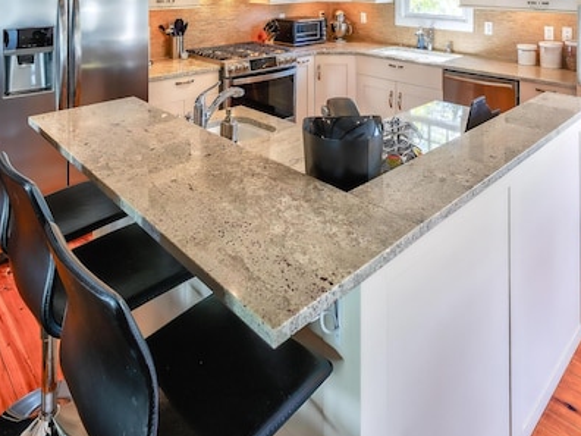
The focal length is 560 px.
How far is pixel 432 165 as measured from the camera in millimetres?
1466

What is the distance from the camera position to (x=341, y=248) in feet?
3.28

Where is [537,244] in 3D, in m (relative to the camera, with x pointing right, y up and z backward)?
(0.85, -0.09, -1.90)

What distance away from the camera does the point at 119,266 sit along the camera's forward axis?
160cm

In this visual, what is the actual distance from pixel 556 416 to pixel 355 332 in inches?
57.0

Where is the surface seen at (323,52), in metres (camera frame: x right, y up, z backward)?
(0.31, 1.54, -5.16)

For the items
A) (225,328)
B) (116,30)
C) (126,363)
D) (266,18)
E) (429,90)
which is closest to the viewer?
(126,363)

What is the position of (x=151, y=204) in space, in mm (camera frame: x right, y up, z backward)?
(-300, 29, -1230)

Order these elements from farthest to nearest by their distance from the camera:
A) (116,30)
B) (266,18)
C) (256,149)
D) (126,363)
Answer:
1. (266,18)
2. (116,30)
3. (256,149)
4. (126,363)

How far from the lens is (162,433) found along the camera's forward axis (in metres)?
1.05

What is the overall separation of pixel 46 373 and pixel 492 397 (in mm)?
1468

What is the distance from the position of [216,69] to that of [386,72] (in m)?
1.54

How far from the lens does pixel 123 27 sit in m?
3.43

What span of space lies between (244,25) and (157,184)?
439 centimetres

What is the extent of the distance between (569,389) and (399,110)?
3.14 metres

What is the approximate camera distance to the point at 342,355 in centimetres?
114

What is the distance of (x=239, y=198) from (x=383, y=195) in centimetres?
32

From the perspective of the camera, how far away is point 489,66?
4284mm

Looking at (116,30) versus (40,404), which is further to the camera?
(116,30)

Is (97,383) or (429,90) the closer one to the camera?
(97,383)

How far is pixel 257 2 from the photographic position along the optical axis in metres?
5.22

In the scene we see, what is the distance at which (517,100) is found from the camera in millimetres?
3920
